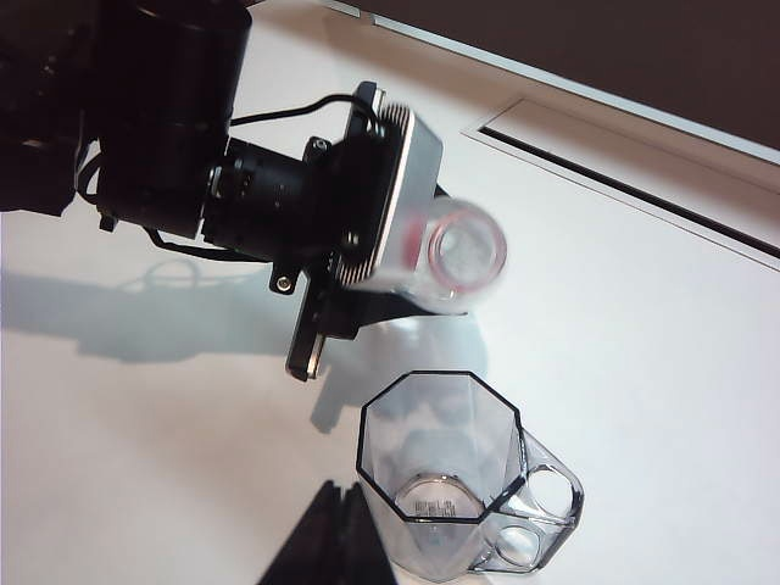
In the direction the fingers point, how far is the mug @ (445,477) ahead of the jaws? 170 millimetres
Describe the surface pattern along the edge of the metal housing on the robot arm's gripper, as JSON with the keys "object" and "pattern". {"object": "gripper housing", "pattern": "parallel ridges"}
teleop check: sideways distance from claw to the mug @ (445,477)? Right: 35 millimetres
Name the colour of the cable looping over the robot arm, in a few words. Black
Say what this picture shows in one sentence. A black robot arm holds a clear container near a transparent octagonal-rimmed mug on a white surface, with the dark tip of another gripper at the bottom edge.
